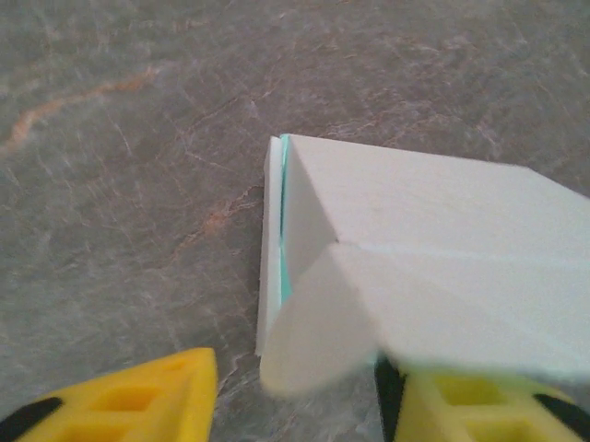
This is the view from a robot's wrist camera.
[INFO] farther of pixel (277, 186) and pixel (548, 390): Pixel (277, 186)
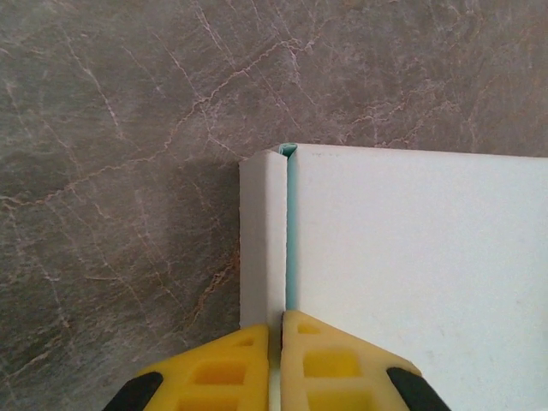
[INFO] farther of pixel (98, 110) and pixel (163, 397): Pixel (98, 110)
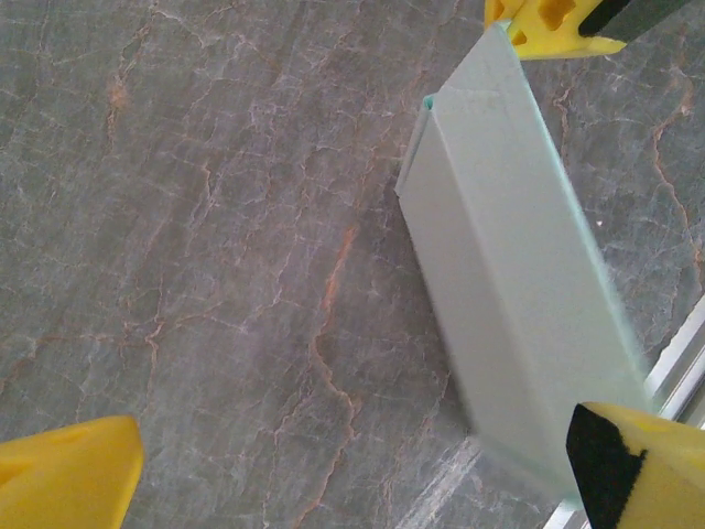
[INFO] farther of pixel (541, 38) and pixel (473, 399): Pixel (473, 399)
